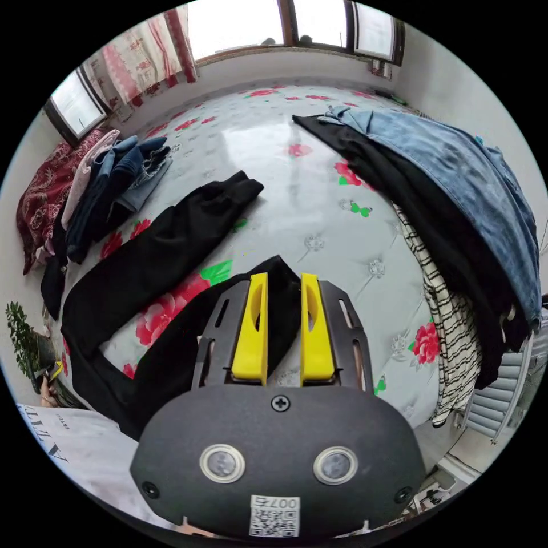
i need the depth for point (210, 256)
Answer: 27.1 cm
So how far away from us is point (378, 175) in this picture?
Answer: 26.5 cm
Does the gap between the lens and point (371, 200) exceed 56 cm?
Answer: Nope
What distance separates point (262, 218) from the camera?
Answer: 28.2 cm
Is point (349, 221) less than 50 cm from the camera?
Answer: Yep
